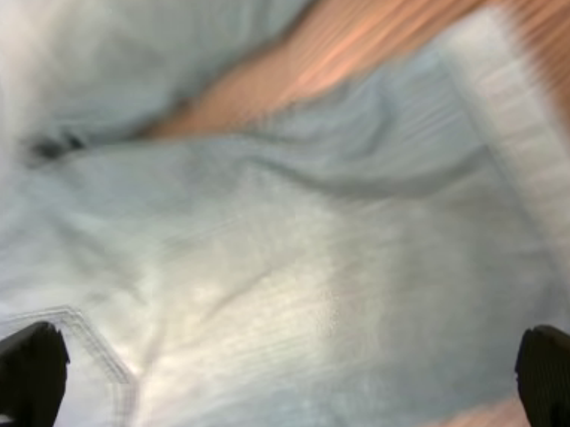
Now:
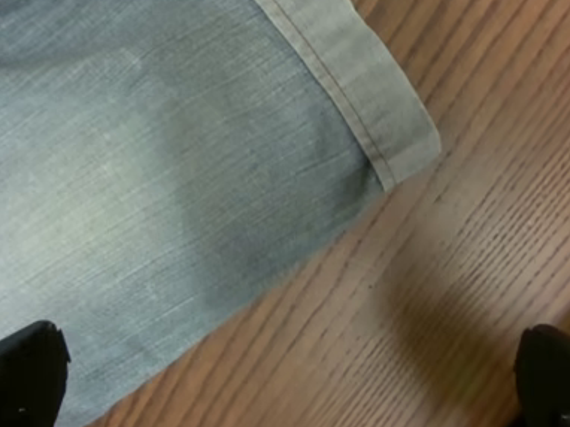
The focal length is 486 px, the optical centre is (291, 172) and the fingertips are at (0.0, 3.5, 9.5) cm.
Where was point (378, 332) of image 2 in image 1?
out of view
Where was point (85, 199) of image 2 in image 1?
[338, 294]
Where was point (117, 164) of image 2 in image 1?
[371, 276]
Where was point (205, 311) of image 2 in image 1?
[405, 413]
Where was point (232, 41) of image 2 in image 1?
[491, 213]
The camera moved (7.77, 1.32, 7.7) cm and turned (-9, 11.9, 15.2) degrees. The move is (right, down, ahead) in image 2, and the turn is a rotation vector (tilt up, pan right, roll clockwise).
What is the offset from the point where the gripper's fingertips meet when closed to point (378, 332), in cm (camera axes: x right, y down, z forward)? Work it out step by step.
In image 1: out of view, so can't triangulate
Depth: about 25.3 cm
Right of the camera = (x - centre x) * depth / focal length = (378 - 291) * 25.3 / 486 = 4.5 cm
Down from the camera = (y - centre y) * depth / focal length = (332 - 172) * 25.3 / 486 = 8.3 cm
From the fingertips = (right, down, depth) - fingertips = (4.5, 8.3, 25.3) - (0.0, 3.5, 9.5) = (4.5, 4.8, 15.8) cm
Between the fingers? no
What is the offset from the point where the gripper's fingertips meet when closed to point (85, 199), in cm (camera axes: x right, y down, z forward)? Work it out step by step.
In image 1: (338, 294)
Lens distortion: small
Without the rotation = (338, 294) rotated by (9, -11.9, -15.2) degrees = (257, 213)
Disparity in x = 257 - 85 = 172 px
Pixels from centre = 257 - 291 = -34 px
Depth = (focal length * move right - pixels from centre * move ahead) / disparity = (486 * 7.77 - (-34) * 7.7) / 172 = (3776.22 - (-261.8)) / 172 = 4038.02 / 172 = 23.5 cm
Right of the camera = (x - centre x) * depth / focal length = (85 - 291) * 23.5 / 486 = -10.0 cm
Down from the camera = (y - centre y) * depth / focal length = (199 - 172) * 23.5 / 486 = 1.3 cm
From the fingertips = (right, down, depth) - fingertips = (-10.0, 1.3, 23.5) - (0.0, 3.5, 9.5) = (-10.0, -2.2, 14.0) cm
Between the fingers? no
